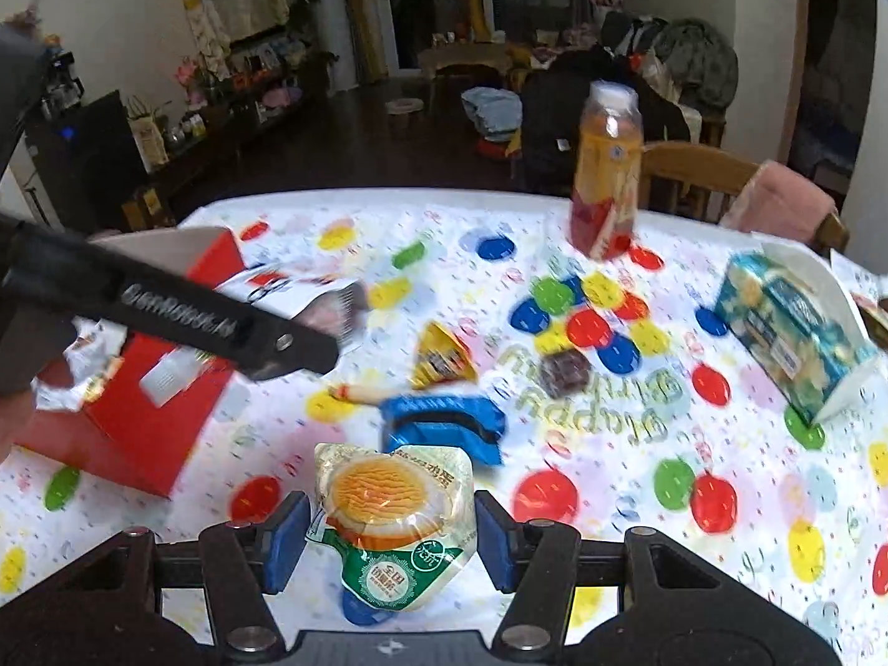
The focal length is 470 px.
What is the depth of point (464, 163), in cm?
229.8
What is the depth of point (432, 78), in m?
2.79
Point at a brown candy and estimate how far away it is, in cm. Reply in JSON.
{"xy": [566, 370], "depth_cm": 32.7}
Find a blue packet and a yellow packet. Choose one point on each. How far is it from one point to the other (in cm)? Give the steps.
Blue packet: at (445, 426), depth ≈ 29.4 cm
Yellow packet: at (442, 354), depth ≈ 34.2 cm
Offset in the image plane ≈ 4.9 cm
Depth offset = 34.2 - 29.4 = 4.8 cm
Total distance = sqrt(offset in the image plane^2 + depth offset^2) = sqrt(4.9^2 + 4.8^2) = 6.9 cm
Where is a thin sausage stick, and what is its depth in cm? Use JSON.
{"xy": [361, 395], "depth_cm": 35.7}
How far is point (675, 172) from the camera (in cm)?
64.7
